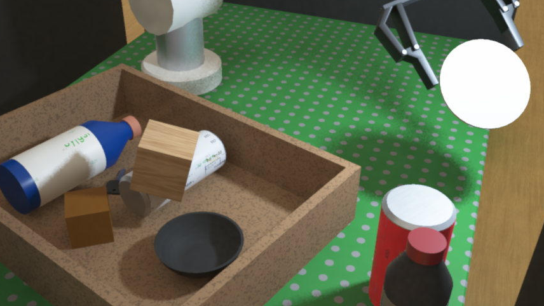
Tell me if the point at (307, 6) is beyond 2.3 m from the camera. Reply YES or NO.
NO.
Tell me the distance from the viewpoint to the block at (88, 217). Answer in metres. Just the number.
0.633
Determine whether the key at (114, 184) is positioned at a distance of less than 0.58 m from the camera. Reply YES or NO.
NO.
The coaster at (484, 84) is how far from the camera in metres? Just the number.
0.649
What is the distance between the block at (88, 217) and the key at (114, 184), measured point to point in metres? Just the number.
0.112
Tell me the distance from the viewpoint to the point at (166, 193). Answer in metres. Just the number.
0.652
